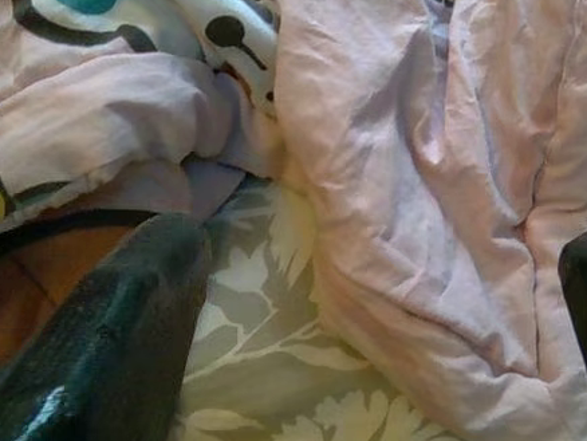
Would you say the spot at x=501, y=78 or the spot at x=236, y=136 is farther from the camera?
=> The spot at x=236, y=136
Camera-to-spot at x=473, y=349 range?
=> About 24.7 cm
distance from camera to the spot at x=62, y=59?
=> About 25.5 cm
